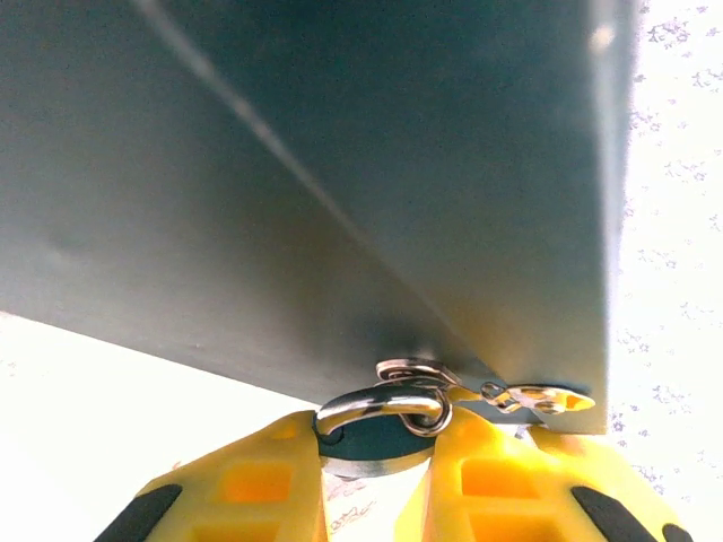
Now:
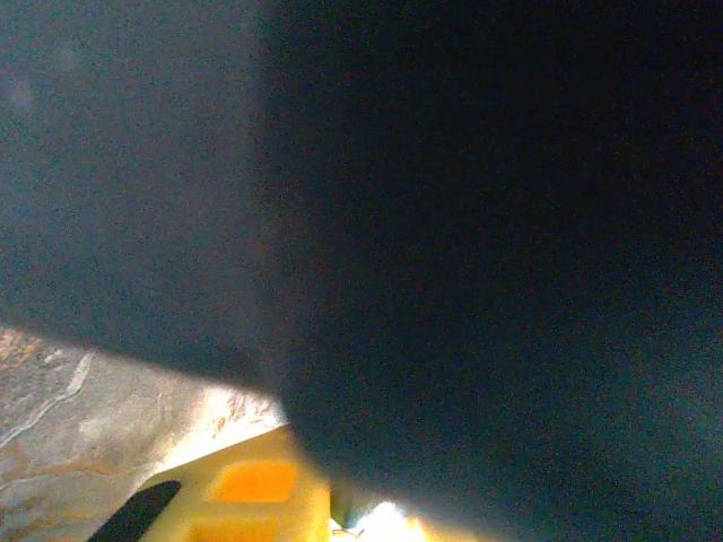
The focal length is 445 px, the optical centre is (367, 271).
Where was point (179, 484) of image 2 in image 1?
on the gripper
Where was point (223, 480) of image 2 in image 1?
on the gripper
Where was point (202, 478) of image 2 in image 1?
on the gripper
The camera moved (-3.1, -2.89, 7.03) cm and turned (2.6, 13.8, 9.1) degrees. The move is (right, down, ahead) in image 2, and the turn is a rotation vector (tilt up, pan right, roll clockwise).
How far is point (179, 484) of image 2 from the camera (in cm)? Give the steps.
Same point in image 1: it moves with the camera, so can't triangulate
Estimated depth ≈ 6.3 cm
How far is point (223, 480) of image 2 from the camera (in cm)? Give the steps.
Same point in image 1: it moves with the camera, so can't triangulate
Estimated depth ≈ 6.5 cm
